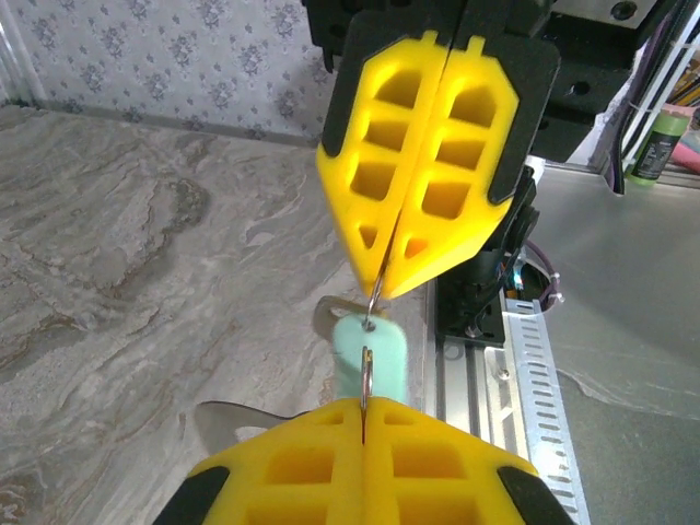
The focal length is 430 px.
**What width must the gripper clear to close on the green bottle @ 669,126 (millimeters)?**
Around 44 mm, I'd say.

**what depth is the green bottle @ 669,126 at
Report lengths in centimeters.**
About 62.9 cm.

